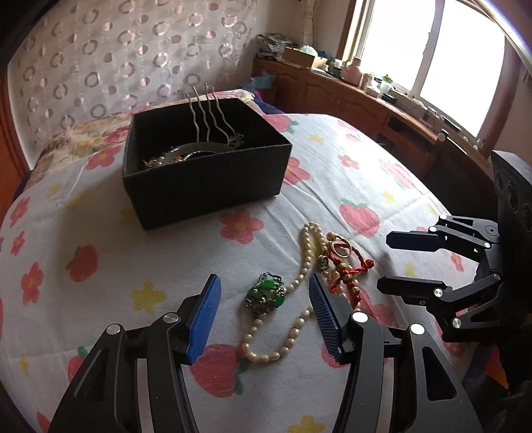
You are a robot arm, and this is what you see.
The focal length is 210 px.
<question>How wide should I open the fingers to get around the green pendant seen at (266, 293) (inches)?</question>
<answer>about 1.1 inches</answer>
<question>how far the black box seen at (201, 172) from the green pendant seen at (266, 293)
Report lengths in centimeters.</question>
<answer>about 9.0 centimeters</answer>
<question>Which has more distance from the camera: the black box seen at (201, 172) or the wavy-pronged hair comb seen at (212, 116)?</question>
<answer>the wavy-pronged hair comb</answer>
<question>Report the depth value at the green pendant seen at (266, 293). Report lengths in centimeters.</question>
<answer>about 12.5 centimeters</answer>
